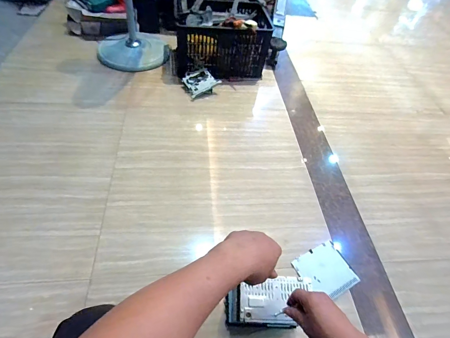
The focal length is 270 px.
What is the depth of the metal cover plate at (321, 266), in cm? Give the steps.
Opposite edges: (309, 249), (343, 294)
Actual size ~ 18.5 cm
Size in the image = sqrt((343 - 309)**2 + (294 - 249)**2) = 56 px
Depth = focal length * actual size / size in the image = 270 * 18.5 / 56 = 89.2 cm
